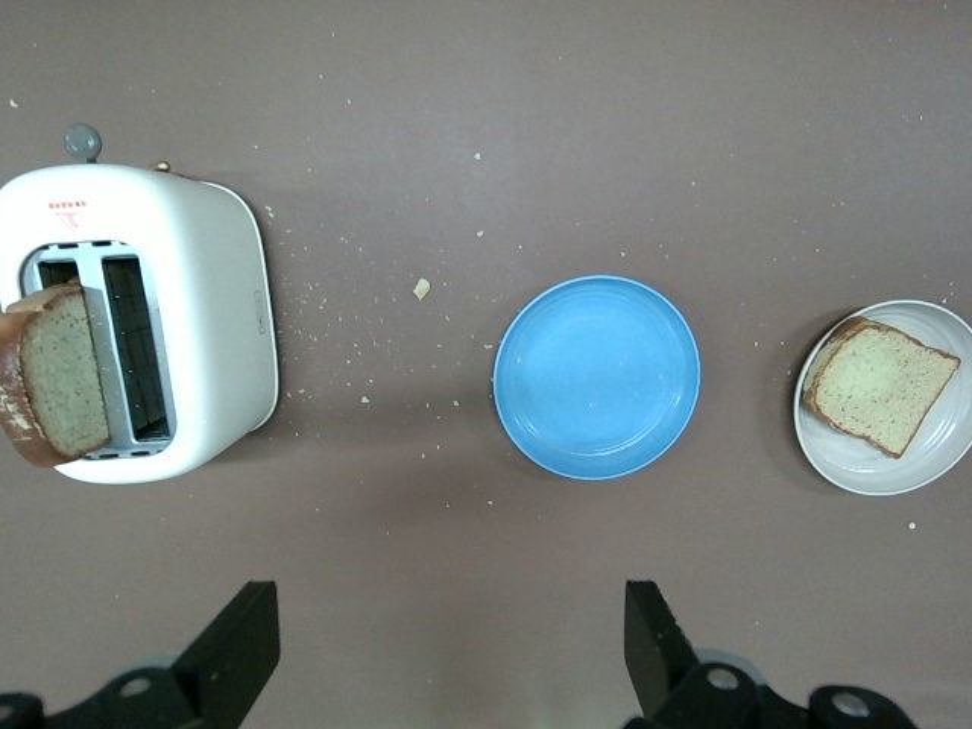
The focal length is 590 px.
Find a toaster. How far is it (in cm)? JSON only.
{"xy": [163, 246], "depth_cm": 39.3}
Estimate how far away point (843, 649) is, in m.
0.65
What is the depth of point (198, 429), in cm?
41.8
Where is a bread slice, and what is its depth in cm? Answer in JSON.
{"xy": [875, 380], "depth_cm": 56.4}
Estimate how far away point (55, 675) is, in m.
0.62
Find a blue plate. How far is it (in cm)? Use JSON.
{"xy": [596, 375], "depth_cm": 58.1}
